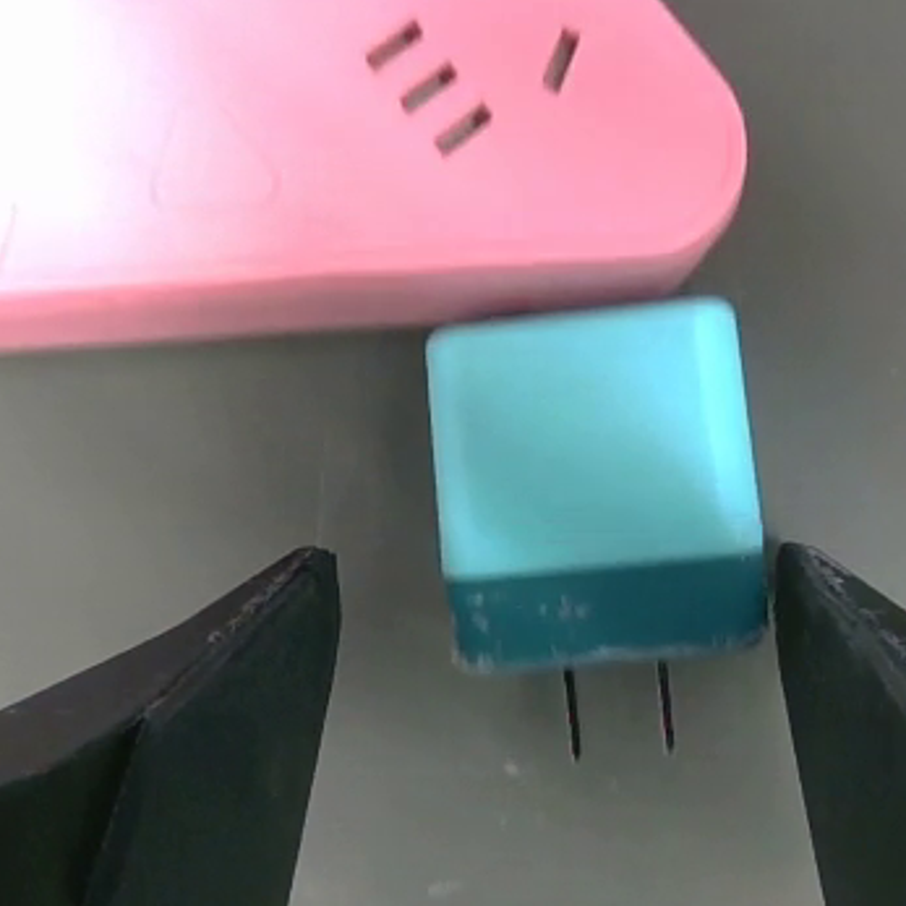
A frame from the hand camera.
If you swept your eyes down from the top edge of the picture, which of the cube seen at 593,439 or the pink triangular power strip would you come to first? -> the pink triangular power strip
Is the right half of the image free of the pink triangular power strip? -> yes
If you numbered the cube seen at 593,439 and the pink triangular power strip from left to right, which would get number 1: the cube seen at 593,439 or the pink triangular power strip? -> the pink triangular power strip
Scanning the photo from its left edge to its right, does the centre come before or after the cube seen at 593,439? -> before
